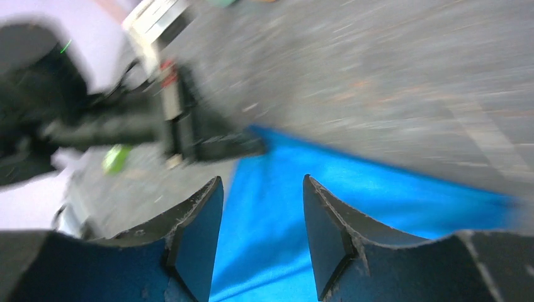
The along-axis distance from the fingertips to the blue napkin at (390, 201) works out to 23 millimetres.
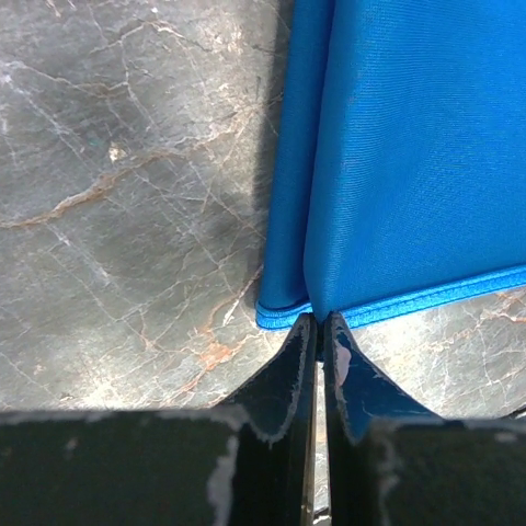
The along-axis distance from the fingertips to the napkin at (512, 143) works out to 63 millimetres.
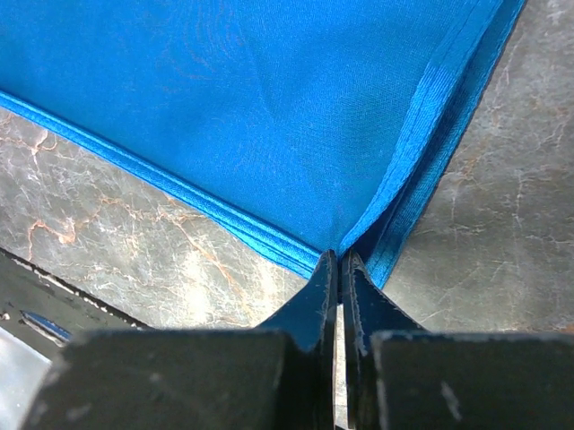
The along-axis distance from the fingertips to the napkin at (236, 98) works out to 55 millimetres.
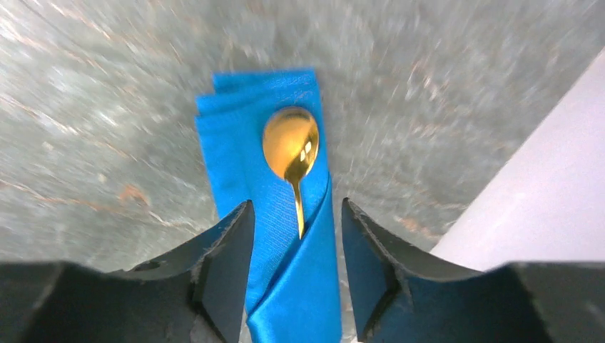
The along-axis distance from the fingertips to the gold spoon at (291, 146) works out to 59 millimetres.
